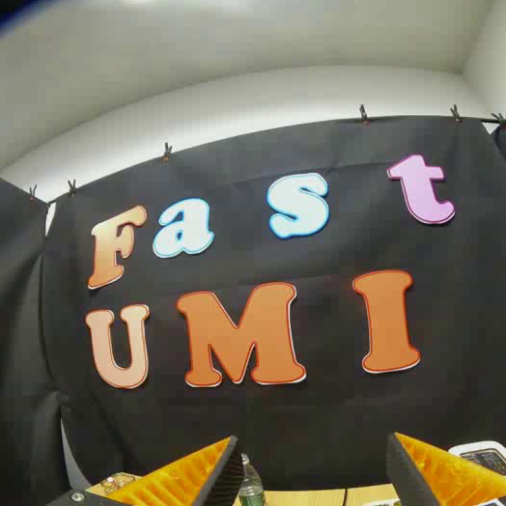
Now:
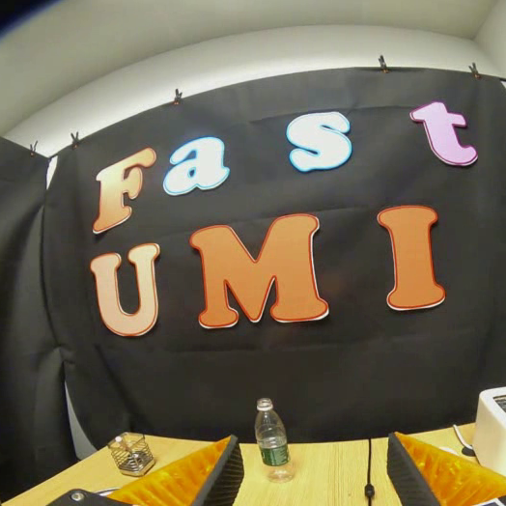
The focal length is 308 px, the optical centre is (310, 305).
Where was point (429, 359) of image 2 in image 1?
[403, 418]
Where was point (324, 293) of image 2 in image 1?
[301, 358]
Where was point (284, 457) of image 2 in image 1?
[260, 503]
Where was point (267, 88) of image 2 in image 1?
[252, 146]
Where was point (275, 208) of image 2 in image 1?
[256, 274]
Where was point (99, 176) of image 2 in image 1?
[95, 230]
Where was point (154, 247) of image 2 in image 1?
[143, 308]
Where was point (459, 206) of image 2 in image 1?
[435, 265]
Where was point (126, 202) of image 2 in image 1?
[119, 260]
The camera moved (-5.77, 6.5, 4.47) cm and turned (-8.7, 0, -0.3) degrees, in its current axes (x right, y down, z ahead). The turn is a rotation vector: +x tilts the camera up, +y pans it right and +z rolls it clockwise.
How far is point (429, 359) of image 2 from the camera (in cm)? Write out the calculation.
Same point in image 1: (403, 418)
Lens distortion: too large to triangulate
Estimated depth: about 71.8 cm
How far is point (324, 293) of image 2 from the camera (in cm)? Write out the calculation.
Same point in image 1: (301, 358)
Lens distortion: too large to triangulate
Estimated depth: about 74.7 cm
